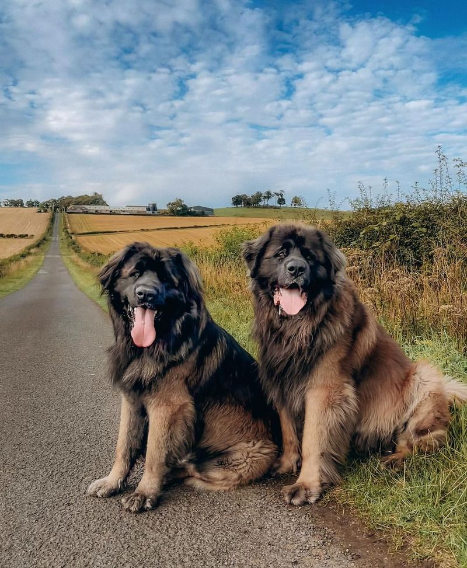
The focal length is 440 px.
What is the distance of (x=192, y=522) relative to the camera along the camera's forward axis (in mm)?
2746

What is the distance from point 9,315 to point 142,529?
443 inches

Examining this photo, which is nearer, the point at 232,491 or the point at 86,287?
the point at 232,491

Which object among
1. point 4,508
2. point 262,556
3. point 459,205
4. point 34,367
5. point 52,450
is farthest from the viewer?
point 459,205

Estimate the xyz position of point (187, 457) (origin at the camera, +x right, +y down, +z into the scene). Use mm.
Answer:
(-347, 1299, 3250)

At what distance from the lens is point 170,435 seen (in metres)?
2.99

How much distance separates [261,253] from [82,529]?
89.5 inches

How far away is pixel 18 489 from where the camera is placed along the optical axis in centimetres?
318

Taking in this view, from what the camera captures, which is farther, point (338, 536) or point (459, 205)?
point (459, 205)

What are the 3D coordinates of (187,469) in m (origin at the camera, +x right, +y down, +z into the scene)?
(-0.34, 1.37, 3.23)

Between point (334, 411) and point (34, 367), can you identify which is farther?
point (34, 367)

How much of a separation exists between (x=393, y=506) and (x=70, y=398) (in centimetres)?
394

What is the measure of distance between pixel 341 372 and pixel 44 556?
2180mm

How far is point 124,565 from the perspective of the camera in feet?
7.72

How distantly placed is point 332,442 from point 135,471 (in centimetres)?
156

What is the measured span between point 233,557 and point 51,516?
4.12ft

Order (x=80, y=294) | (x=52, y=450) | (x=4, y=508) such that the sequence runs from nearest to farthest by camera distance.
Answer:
(x=4, y=508)
(x=52, y=450)
(x=80, y=294)

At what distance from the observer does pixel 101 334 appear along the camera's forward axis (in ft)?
30.9

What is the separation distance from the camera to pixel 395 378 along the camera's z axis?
3.33m

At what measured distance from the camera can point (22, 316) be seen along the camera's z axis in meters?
12.2

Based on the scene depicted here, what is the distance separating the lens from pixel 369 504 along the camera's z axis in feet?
9.31

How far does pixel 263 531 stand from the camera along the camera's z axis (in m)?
2.66

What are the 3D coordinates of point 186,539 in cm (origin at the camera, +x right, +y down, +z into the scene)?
(-28, 151, 257)
